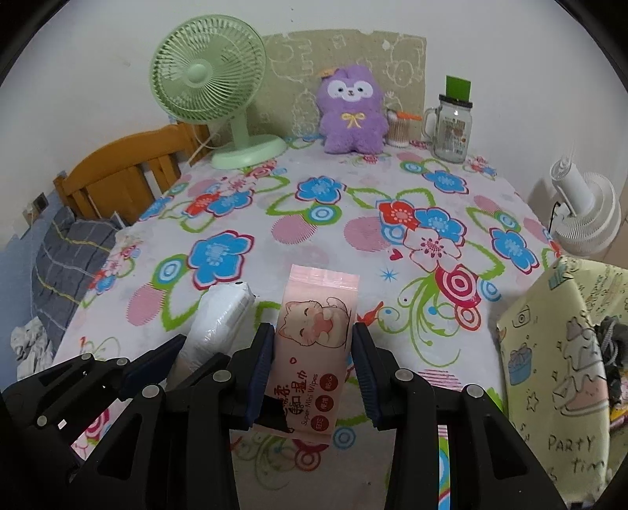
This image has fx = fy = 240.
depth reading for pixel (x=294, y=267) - 0.13 meters.
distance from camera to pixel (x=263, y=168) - 0.41 meters.
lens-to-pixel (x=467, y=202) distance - 0.30 meters.
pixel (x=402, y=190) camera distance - 0.32 meters.
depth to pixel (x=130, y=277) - 0.25 meters.
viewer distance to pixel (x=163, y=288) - 0.23 meters.
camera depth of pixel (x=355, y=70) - 0.38 meters.
